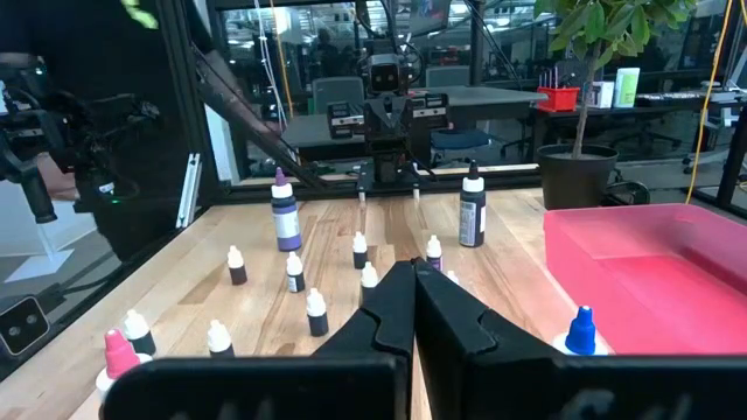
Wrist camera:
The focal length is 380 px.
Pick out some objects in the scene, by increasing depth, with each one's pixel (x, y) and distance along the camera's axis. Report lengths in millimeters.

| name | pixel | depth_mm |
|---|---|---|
| bottle with pink cap | [121, 357] | 201 |
| pink plastic bin | [665, 278] | 424 |
| bottle with black cap | [472, 219] | 516 |
| bottle with purple cap | [284, 207] | 533 |
| potted plant | [576, 175] | 579 |
| red plastic basket | [565, 98] | 2409 |

